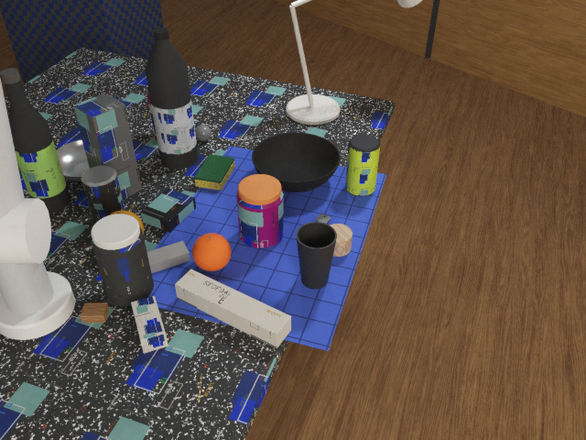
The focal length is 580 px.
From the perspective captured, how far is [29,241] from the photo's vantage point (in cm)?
86.6

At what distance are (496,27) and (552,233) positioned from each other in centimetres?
133.9

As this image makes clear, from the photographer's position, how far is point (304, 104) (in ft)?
5.07

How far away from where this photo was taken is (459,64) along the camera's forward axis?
3.35 metres

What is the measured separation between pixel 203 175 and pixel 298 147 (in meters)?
0.23

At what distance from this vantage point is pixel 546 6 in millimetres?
2846

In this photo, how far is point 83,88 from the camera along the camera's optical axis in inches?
64.80

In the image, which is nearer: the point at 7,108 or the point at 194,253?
the point at 194,253

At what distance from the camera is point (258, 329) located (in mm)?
953

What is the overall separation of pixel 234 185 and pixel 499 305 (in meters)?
1.14

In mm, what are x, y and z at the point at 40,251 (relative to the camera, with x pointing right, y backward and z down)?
(-392, -906, 49)

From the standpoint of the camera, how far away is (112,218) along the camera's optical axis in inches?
38.47

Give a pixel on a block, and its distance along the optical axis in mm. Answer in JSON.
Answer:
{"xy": [168, 257], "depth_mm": 1091}

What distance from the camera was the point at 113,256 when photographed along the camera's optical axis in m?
0.94

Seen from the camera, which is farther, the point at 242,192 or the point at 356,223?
the point at 356,223

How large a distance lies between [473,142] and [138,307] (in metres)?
2.17

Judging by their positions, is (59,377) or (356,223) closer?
(59,377)

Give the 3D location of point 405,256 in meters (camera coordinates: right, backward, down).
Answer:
(0.417, -2.167, 0.134)
